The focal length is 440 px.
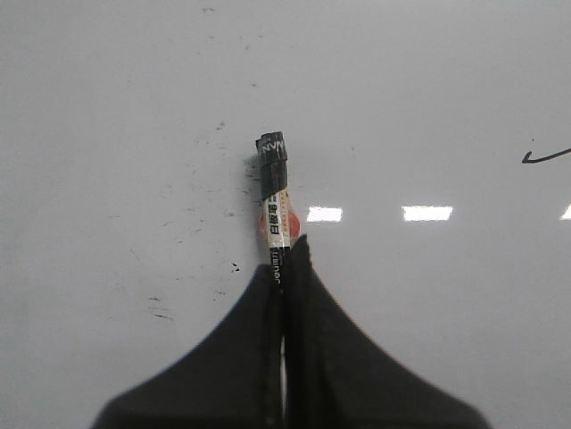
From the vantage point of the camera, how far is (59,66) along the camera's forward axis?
0.334 meters

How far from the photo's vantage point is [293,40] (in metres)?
0.341

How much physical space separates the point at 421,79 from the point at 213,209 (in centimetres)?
18.8

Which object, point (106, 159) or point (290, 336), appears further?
point (106, 159)

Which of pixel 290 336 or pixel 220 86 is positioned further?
pixel 220 86

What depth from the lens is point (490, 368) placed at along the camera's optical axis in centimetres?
31.8

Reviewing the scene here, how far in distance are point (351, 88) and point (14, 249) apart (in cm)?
27.7

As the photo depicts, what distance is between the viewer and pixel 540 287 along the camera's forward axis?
1.066ft

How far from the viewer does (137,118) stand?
13.05 inches

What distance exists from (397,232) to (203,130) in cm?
16.5

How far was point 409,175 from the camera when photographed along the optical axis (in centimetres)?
33.3

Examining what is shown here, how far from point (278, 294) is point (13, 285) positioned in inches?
11.23

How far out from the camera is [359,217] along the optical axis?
32.9cm

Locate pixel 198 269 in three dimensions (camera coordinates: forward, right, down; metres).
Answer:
(0.321, -0.064, 0.055)

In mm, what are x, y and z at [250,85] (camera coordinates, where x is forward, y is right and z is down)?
(336, -28, -84)

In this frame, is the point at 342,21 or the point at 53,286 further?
the point at 342,21

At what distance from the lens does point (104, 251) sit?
0.321 m
